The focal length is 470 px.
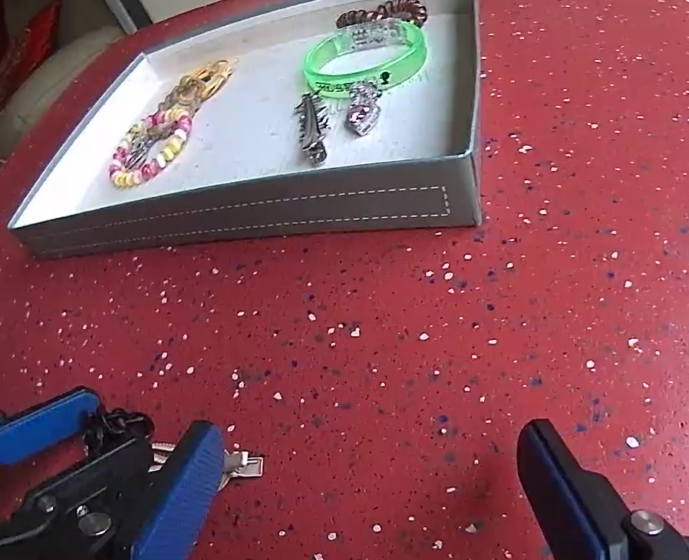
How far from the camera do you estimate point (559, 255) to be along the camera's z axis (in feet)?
0.521

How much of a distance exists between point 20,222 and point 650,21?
44.1 centimetres

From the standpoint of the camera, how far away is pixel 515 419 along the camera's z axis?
0.433 feet

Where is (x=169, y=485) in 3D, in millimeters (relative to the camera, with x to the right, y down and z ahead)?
(-37, 42, 87)

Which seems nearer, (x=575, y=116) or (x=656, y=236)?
(x=656, y=236)

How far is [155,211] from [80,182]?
15.9cm

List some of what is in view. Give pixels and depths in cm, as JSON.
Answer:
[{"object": "keys", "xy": [240, 465], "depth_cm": 15.1}, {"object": "tray", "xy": [259, 219], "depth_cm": 20.1}]

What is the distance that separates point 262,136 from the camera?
25.6 cm

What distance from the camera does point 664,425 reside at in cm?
11.3

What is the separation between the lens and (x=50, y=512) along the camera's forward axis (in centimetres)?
11.4

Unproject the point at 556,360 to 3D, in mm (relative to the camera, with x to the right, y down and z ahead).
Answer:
(67, 25, 138)

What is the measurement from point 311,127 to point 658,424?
0.201 metres

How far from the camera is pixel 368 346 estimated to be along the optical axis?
164 millimetres

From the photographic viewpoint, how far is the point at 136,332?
0.208 metres

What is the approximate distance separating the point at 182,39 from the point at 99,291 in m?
0.239

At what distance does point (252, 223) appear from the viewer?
0.203 meters

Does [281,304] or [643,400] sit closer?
[643,400]

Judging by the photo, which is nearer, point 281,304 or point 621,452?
point 621,452
